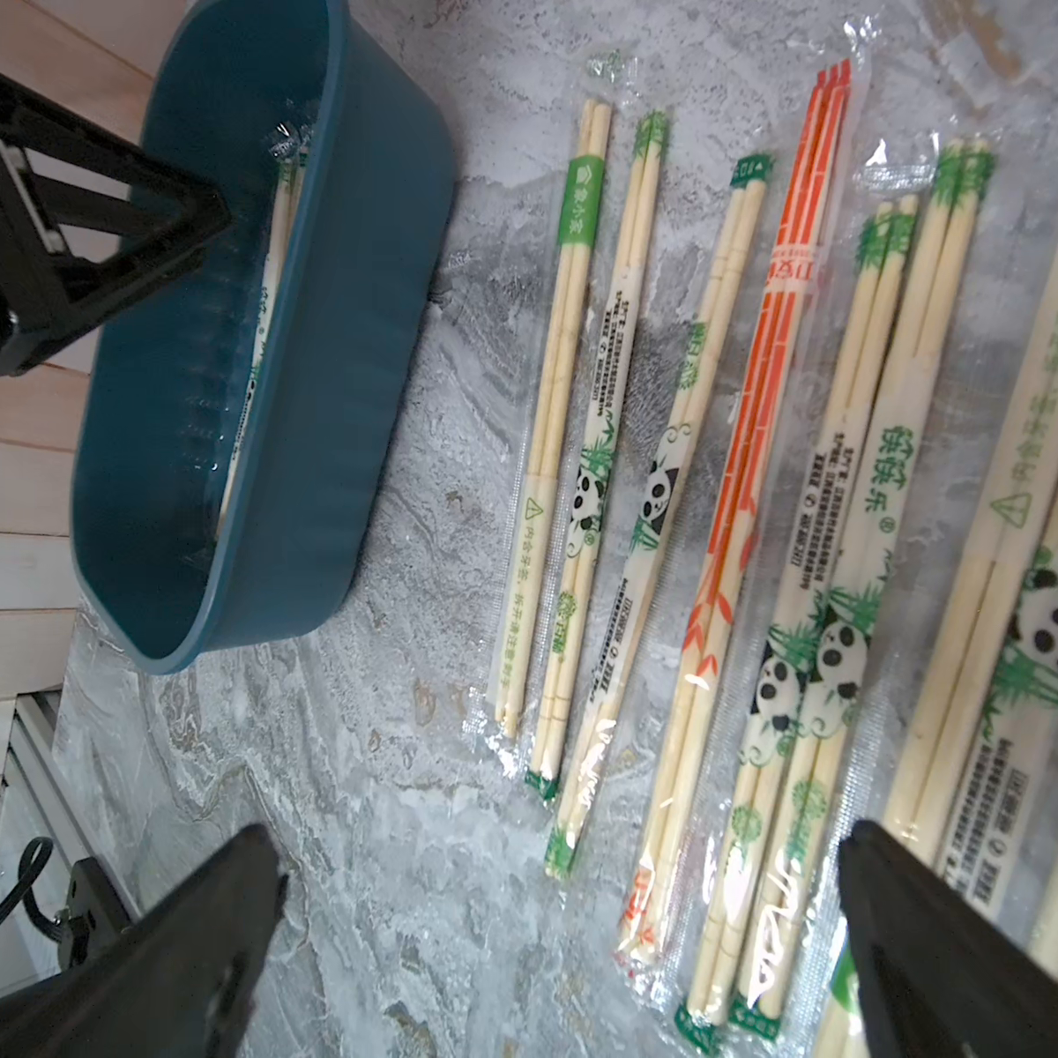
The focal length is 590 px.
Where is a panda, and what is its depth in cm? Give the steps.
Position in the image: (841, 655)
Edges: (820, 736), (851, 625)
Apparent span = sqrt((851 - 820)^2 + (736 - 625)^2) = 115 px
Real span ≈ 2.6 cm
Distance from the camera = focal length * real span / apparent span = 590 * 2.6 / 115 = 13.3 cm
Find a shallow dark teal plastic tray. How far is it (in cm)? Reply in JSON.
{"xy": [142, 450], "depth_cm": 30.2}
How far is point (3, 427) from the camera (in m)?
0.472
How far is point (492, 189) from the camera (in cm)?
23.0
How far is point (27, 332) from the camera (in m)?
0.165
